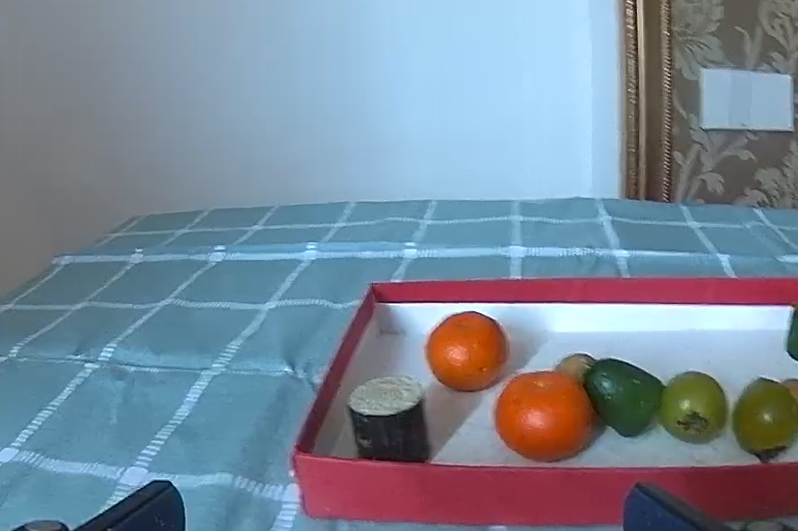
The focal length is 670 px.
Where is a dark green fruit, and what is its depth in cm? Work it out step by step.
Position in the image: (624, 393)
Endpoints: (603, 421), (639, 368)
Size in pixels = √((639 − 603)² + (421 − 368)²) = 64 px
True size ≈ 3.0 cm
Distance = focal length × true size / size in pixels = 670 × 3.0 / 64 = 31.4 cm
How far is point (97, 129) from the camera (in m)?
0.877
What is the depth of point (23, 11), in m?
0.788
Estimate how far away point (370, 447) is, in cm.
29.1
